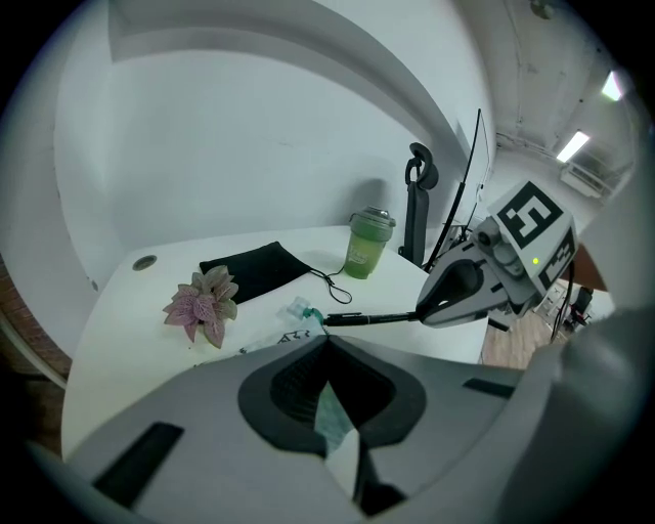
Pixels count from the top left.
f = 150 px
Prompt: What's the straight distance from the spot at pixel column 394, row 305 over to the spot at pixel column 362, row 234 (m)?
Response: 0.152m

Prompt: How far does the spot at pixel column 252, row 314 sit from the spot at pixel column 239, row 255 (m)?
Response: 0.172m

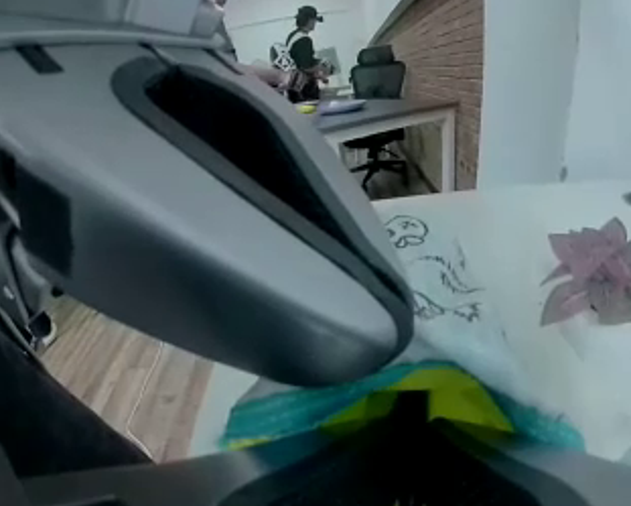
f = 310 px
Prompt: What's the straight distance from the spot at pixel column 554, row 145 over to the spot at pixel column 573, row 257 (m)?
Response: 0.430m

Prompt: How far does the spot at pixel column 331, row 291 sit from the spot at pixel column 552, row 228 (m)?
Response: 0.314m

